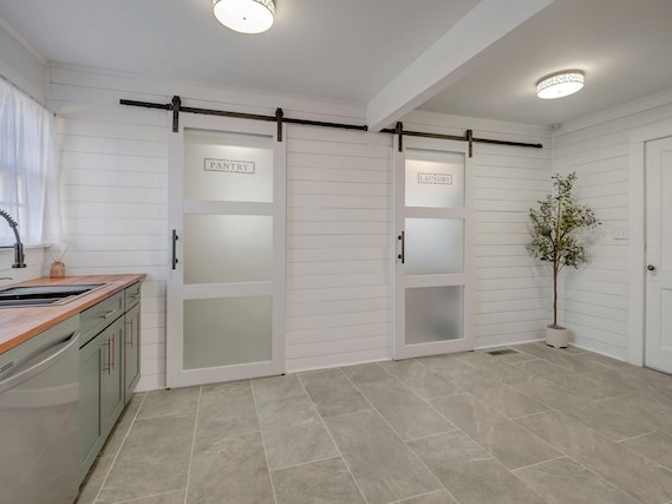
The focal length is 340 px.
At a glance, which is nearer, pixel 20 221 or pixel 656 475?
pixel 656 475

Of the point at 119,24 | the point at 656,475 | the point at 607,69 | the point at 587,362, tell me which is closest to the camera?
the point at 656,475

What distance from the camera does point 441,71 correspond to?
2455 millimetres

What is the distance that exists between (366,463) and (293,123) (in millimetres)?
2862

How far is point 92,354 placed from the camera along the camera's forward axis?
182 centimetres

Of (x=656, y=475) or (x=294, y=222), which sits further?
(x=294, y=222)

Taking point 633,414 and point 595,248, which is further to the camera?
point 595,248

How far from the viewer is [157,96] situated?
118 inches

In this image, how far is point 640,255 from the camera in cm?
358

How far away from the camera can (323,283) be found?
11.4ft

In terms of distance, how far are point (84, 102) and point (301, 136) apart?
1820 mm

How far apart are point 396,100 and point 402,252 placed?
1.48 m

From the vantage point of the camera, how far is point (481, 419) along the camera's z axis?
2.51 meters

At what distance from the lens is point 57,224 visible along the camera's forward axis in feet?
8.84

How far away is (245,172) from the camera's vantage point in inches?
126

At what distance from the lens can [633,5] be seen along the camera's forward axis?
6.83ft

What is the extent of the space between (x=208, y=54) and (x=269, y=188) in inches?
45.5

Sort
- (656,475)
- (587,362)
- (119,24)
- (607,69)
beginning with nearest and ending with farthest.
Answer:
(656,475) → (119,24) → (607,69) → (587,362)

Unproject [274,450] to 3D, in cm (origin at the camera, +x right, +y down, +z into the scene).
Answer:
(-38, 123, 214)

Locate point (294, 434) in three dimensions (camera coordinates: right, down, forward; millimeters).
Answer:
(-276, 1224, 2303)

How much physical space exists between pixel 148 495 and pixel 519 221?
4405mm

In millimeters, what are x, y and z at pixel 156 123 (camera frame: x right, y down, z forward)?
(-1561, -1119, 2990)

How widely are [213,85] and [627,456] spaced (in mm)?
4099
